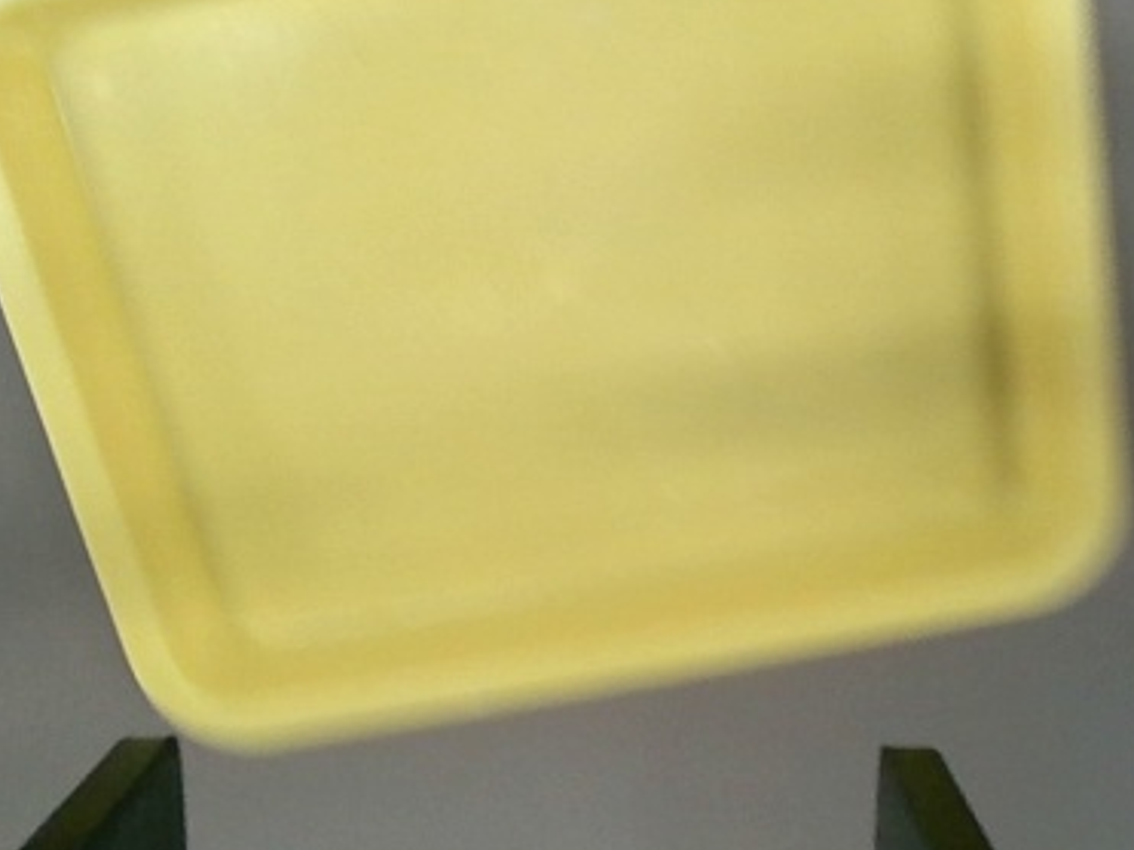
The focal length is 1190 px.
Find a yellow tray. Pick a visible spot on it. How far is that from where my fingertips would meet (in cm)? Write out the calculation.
Where the fingertips would meet: at (541, 768), depth ≈ 16.4 cm
Yellow tray: at (554, 240), depth ≈ 38.4 cm
Forward = object depth − fingertip depth = 38.4 − 16.4 = 22.0 cm
Right of the fingertips ≈ -1.0 cm
Down from the fingertips ≈ -9.2 cm
Straight-line distance = √(forward² + right² + down²) = √(22.0² + (-1.0)² + (-9.2)²) = 23.9 cm
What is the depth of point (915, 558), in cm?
40.4
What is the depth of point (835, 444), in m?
0.41
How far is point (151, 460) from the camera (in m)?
0.40
